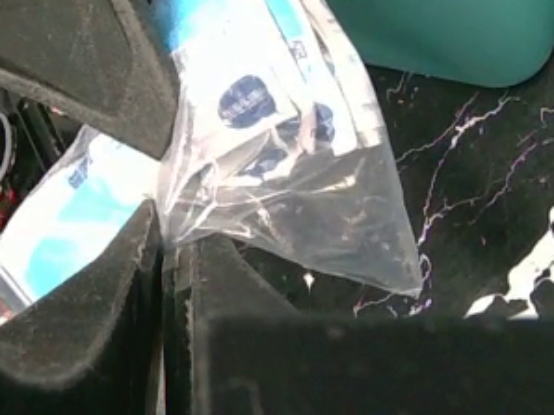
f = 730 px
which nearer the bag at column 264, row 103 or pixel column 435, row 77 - the bag at column 264, row 103
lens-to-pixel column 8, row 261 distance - 17 cm
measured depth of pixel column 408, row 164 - 33 cm
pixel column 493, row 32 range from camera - 26 cm
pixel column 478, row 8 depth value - 24 cm
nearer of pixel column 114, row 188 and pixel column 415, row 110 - pixel column 114, row 188
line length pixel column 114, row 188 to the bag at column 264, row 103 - 4 cm
